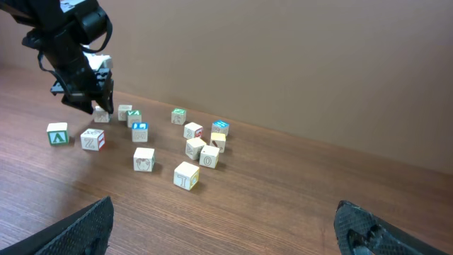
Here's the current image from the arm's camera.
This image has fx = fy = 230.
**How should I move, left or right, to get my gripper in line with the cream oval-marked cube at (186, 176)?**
Left

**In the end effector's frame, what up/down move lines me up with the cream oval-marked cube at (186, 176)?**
14.7 centimetres down

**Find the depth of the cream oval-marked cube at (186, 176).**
About 35.6 centimetres

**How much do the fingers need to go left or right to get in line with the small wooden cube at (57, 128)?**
30.9 centimetres to the left

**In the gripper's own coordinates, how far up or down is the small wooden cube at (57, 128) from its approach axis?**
10.6 centimetres down

